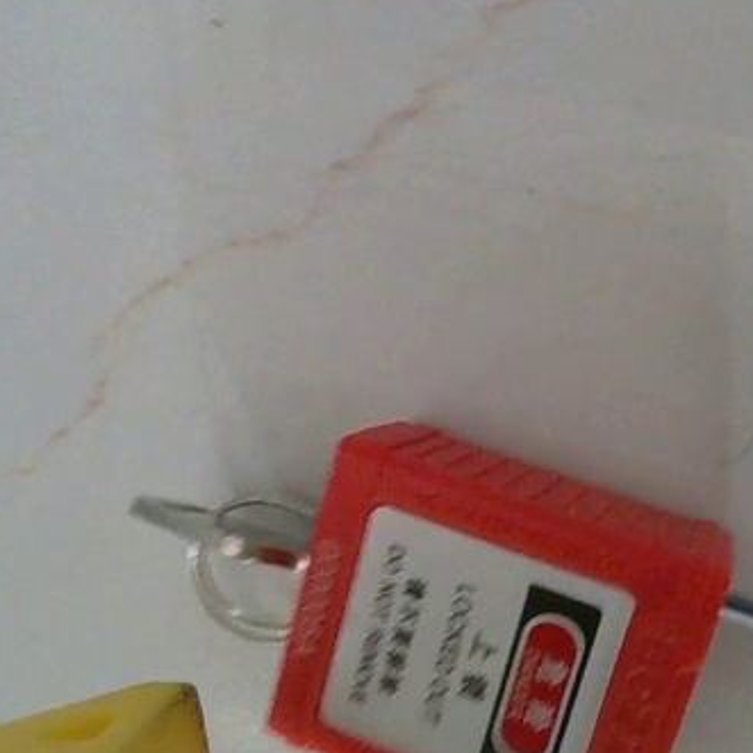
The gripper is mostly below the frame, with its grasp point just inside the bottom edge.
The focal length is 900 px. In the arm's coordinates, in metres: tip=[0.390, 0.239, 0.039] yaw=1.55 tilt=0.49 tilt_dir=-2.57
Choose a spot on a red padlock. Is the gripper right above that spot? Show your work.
Red padlock: at (503, 626)
Going straight down, the gripper lands at: (503, 716)
Gap right in the picture ≈ 0.000 m
Gap up in the picture ≈ 0.010 m
Picture right, in the arm's axes = (cos(yaw), sin(yaw)) = (cos(1.55), sin(1.55)) = (0.021, 1.000)
Picture up, in the arm's axes = (-sin(yaw), cos(yaw)) = (-1.000, 0.021)
Move = gap right × picture right + gap up × picture up = 0.000 × (0.021, 1.000) + 0.010 × (-1.000, 0.021) = (-0.010, 0.000) m
Target = tip + move = (0.390, 0.239) + (-0.010, 0.000) = (0.380, 0.239) m
Length of the move = √((-0.010)² + 0.000²) = 0.010 m
Lined up (within 0.02 m)? 0.010 < 0.02, so yes
